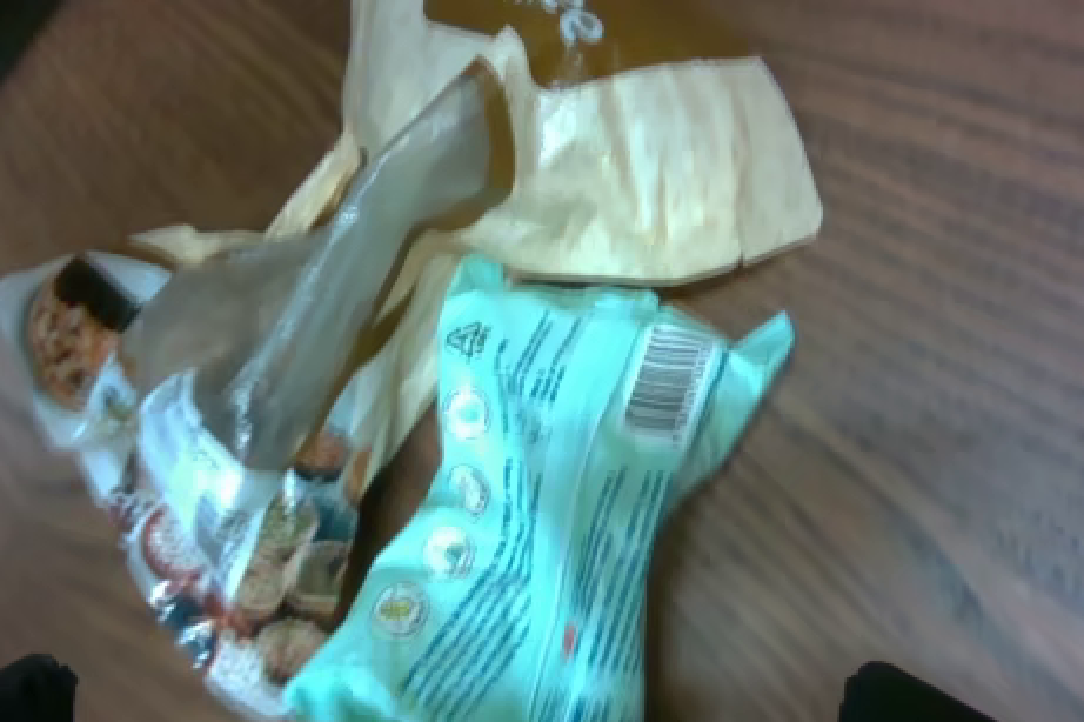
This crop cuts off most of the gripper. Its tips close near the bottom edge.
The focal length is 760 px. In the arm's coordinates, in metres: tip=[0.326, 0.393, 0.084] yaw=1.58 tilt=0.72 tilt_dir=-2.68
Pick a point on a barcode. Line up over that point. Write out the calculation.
Barcode: at (671, 375)
Spot straight below the gripper: (584, 658)
Gap right in the picture ≈ 0.019 m
Gap up in the picture ≈ 0.057 m
Picture right, in the arm's axes = (cos(yaw), sin(yaw)) = (cos(1.58), sin(1.58)) = (-0.009, 1.000)
Picture up, in the arm's axes = (-sin(yaw), cos(yaw)) = (-1.000, -0.009)
Move = gap right × picture right + gap up × picture up = 0.019 × (-0.009, 1.000) + 0.057 × (-1.000, -0.009) = (-0.057, 0.018) m
New position = tip + move = (0.326, 0.393) + (-0.057, 0.018) = (0.269, 0.411) m
Distance to move = √((-0.057)² + 0.018²) = 0.060 m
Lined up already (within 0.02 m)? 0.060 ≥ 0.02, so no
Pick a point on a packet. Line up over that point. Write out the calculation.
Packet: at (556, 542)
Spot straight below the gripper: (584, 658)
Gap right in the picture ≈ -0.006 m
Gap up in the picture ≈ 0.022 m
Picture right, in the arm's axes = (cos(yaw), sin(yaw)) = (cos(1.58), sin(1.58)) = (-0.009, 1.000)
Picture up, in the arm's axes = (-sin(yaw), cos(yaw)) = (-1.000, -0.009)
Move = gap right × picture right + gap up × picture up = -0.006 × (-0.009, 1.000) + 0.022 × (-1.000, -0.009) = (-0.022, -0.006) m
New position = tip + move = (0.326, 0.393) + (-0.022, -0.006) = (0.304, 0.387) m
Distance to move = √((-0.022)² + (-0.006)²) = 0.023 m
Lined up already (within 0.02 m)? 0.023 ≥ 0.02, so no
